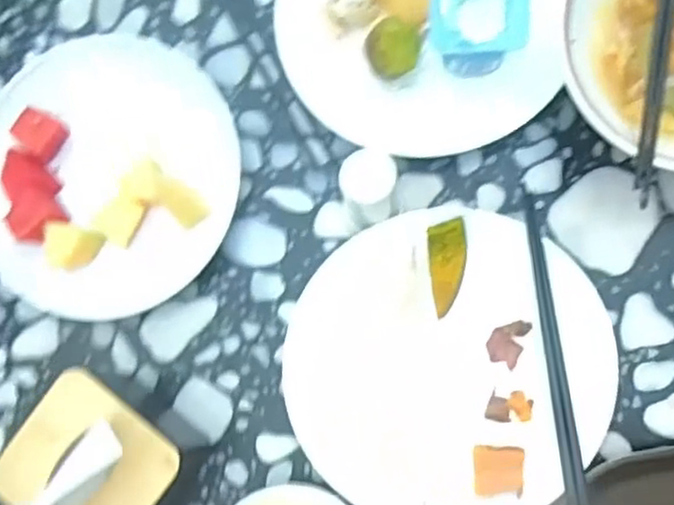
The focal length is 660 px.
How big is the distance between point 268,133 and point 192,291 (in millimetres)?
140

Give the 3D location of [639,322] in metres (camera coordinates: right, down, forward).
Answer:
(0.215, 0.053, 0.490)

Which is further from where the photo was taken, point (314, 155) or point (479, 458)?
point (314, 155)

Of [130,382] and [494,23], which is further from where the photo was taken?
[130,382]

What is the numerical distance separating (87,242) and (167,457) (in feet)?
0.640

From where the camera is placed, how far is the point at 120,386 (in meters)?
0.512

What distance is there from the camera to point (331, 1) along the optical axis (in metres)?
0.529

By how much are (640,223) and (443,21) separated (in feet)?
0.653

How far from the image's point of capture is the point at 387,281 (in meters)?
0.493

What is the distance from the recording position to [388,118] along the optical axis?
1.719ft

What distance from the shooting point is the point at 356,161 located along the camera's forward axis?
18.00 inches

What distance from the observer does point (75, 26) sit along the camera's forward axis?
579 millimetres

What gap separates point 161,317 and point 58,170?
153 millimetres

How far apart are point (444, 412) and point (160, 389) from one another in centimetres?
22.2

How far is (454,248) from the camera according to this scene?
0.491 meters

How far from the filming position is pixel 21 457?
1.375 ft

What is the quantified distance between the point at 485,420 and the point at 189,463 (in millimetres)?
229

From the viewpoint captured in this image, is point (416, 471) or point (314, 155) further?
point (314, 155)

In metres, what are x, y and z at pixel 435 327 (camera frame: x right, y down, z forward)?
(0.072, 0.057, 0.492)

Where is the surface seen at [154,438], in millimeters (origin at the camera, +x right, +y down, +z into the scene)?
(-121, 123, 420)

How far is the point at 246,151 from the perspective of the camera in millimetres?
540
